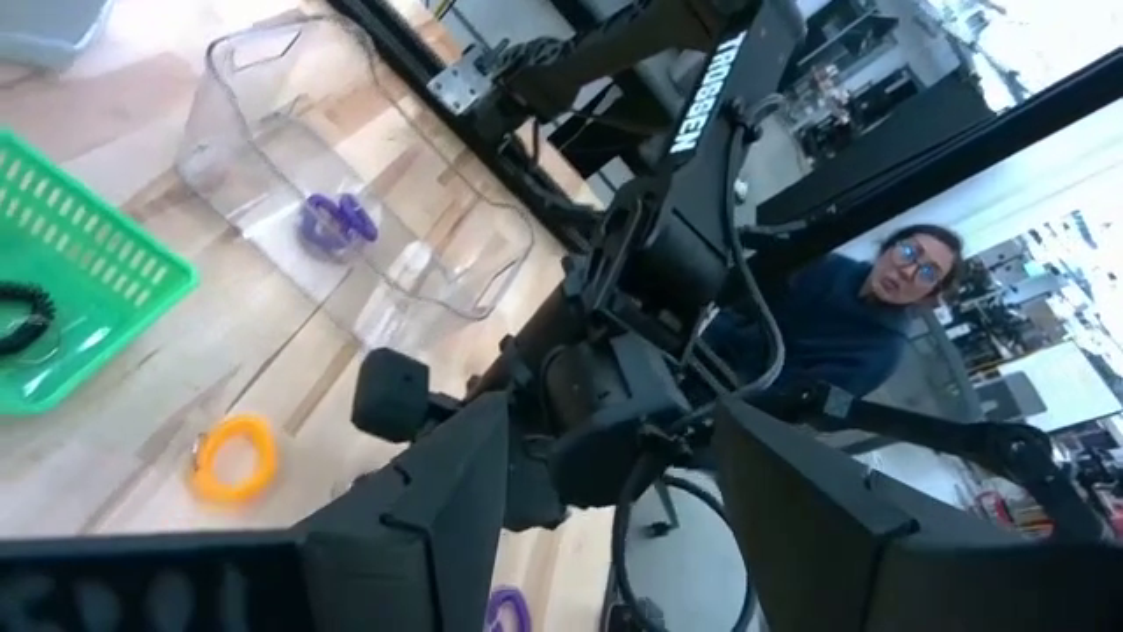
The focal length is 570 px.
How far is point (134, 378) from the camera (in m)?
0.349
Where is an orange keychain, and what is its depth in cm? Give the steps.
Location: (248, 427)
Endpoints: (234, 416), (234, 501)
Apparent span = 501 - 416 = 85 px
Real span ≈ 5.4 cm
Distance from the camera = focal length * real span / apparent span = 570 * 5.4 / 85 = 36.2 cm
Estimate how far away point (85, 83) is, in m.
0.402
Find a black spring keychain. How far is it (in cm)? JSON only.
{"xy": [18, 292], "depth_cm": 31.7}
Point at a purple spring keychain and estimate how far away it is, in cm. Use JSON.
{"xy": [334, 236], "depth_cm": 45.0}
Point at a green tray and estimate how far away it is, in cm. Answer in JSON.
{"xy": [79, 251], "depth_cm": 33.5}
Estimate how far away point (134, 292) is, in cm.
34.8
